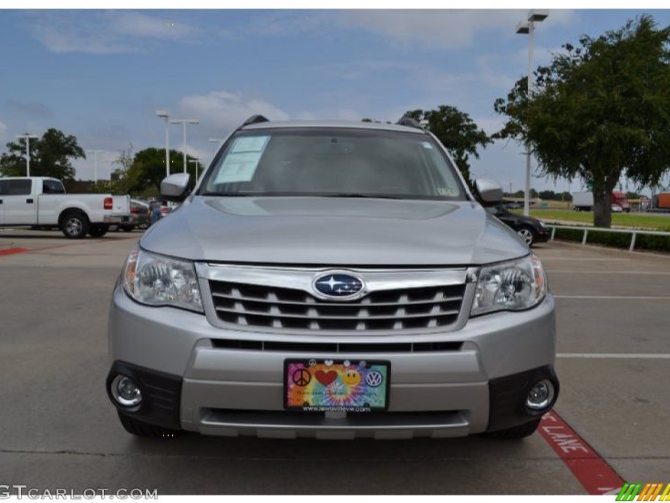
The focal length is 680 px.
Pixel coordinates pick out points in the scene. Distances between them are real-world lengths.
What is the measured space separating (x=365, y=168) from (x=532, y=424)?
1.79 meters

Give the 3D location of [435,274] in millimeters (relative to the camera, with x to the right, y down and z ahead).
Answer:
(402, 91, 2713)

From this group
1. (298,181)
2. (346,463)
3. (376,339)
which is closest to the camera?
(376,339)

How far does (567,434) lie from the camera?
12.1ft

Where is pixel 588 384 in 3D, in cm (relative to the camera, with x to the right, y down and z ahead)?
(176, 92, 468)

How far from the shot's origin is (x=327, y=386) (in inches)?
102

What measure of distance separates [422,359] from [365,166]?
73.7 inches

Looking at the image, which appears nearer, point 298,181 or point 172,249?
point 172,249

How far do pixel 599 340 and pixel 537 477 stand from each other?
11.3ft

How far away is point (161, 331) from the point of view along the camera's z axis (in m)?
2.71

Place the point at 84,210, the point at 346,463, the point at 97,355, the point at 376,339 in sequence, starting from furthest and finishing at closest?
the point at 84,210 → the point at 97,355 → the point at 346,463 → the point at 376,339

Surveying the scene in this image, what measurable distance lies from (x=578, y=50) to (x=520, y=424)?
26.7m

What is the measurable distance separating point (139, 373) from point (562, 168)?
83.0 ft

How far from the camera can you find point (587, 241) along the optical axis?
2139 centimetres

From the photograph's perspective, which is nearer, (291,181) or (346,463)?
(346,463)

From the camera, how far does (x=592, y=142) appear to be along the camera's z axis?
905 inches

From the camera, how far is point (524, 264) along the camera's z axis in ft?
9.76

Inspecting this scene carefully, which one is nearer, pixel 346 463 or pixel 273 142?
pixel 346 463

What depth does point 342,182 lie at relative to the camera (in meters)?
4.06

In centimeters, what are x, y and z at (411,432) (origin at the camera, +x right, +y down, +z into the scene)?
(30, 70, 264)

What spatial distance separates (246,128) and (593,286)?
755 cm

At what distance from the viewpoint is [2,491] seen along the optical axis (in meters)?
2.98

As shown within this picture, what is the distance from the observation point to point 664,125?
76.5ft
